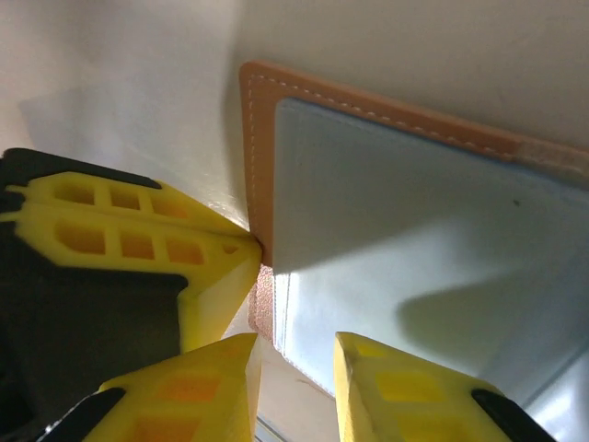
Compute the depth of the spot at pixel (x=338, y=338) in camera coordinates. Round it.
Approx. 3 inches.
depth of the spot at pixel (x=69, y=227)
Round it.
Approx. 3 inches.
In terms of distance to the camera, which is greater: the spot at pixel (x=250, y=317) or the spot at pixel (x=301, y=320)?
The spot at pixel (x=250, y=317).
Quick one: depth of the spot at pixel (x=367, y=330)? Round it.
Approx. 4 inches.
How far does the camera sit from the spot at pixel (x=418, y=196)? Round it.
Approx. 3 inches.
Length of the straight line joining the spot at pixel (x=367, y=330) and the spot at pixel (x=418, y=196)? Round it.
Approx. 2 inches.
